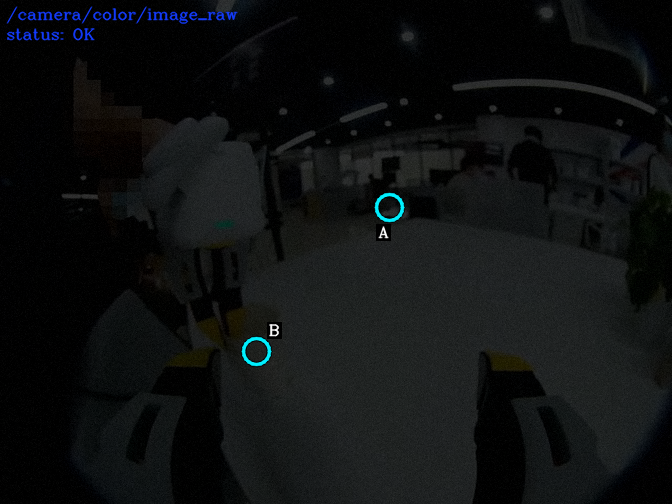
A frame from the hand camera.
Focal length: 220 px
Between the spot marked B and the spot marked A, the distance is 590.0 cm.
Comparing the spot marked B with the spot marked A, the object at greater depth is the spot marked A.
